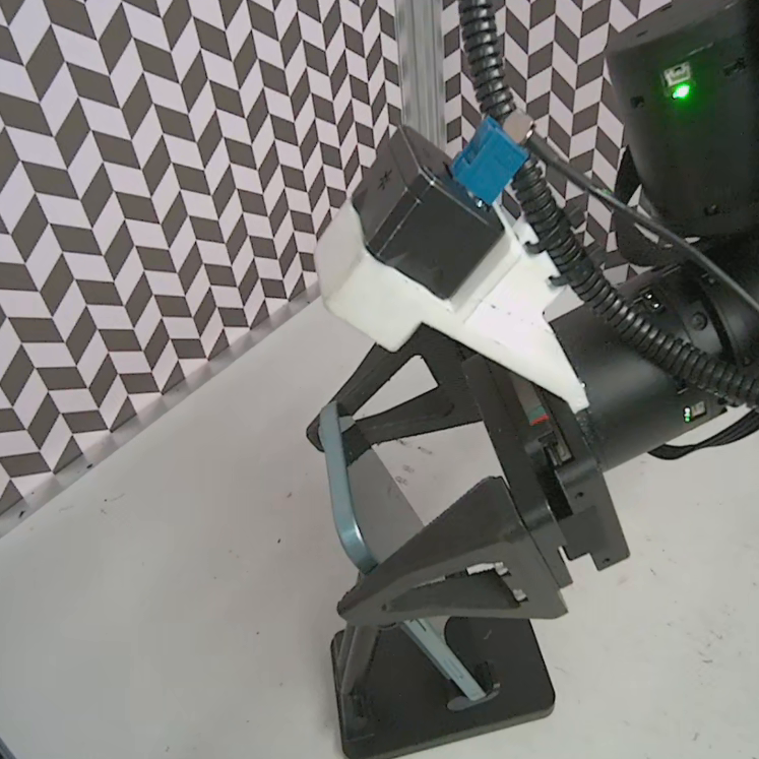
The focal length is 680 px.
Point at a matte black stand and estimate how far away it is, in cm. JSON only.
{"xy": [394, 716], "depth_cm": 35.6}
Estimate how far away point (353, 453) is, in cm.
27.6
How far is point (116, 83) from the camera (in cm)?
45.0
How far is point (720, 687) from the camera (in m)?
0.371
